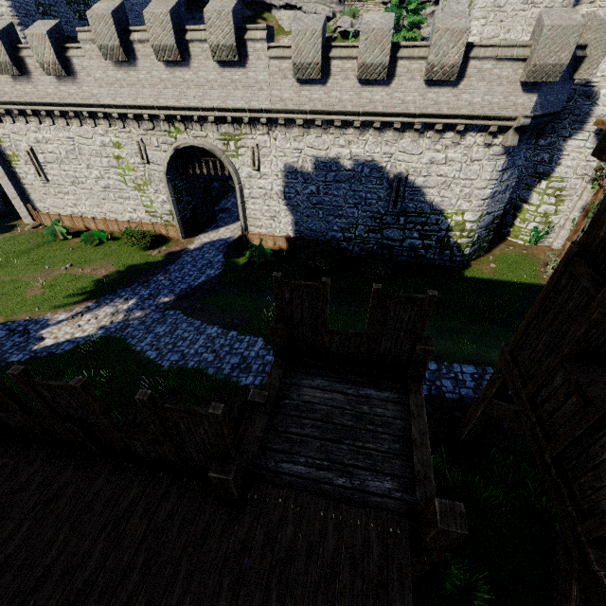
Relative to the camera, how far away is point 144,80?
16125 millimetres

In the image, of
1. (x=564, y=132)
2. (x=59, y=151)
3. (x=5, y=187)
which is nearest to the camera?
(x=564, y=132)

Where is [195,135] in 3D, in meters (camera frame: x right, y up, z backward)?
(-6.32, 9.83, -17.83)

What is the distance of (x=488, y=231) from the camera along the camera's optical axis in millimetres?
19078

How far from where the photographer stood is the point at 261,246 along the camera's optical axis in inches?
783

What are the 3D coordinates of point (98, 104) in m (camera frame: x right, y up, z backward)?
(-11.76, 11.38, -17.38)

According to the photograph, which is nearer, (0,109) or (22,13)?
(0,109)

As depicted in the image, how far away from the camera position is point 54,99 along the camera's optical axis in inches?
698

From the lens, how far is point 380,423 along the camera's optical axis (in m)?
5.88

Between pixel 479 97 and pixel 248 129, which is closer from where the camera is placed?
pixel 479 97

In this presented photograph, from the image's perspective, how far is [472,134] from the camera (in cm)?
1514

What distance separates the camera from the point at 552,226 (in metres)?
20.4

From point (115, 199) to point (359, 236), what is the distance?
17.4 m

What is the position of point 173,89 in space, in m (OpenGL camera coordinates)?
(-6.86, 11.34, -16.09)

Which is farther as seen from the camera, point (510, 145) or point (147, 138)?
point (147, 138)

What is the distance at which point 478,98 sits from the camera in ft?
45.3

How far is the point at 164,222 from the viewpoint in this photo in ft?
72.2

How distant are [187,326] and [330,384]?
1017 cm

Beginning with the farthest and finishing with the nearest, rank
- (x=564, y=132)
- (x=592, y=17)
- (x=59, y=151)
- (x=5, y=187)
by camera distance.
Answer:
(x=5, y=187) → (x=59, y=151) → (x=564, y=132) → (x=592, y=17)

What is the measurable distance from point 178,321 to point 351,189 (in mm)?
12218

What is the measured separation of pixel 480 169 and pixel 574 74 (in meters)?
5.13

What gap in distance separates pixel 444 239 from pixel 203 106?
15.7 m

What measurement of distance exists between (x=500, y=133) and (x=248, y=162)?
1336cm
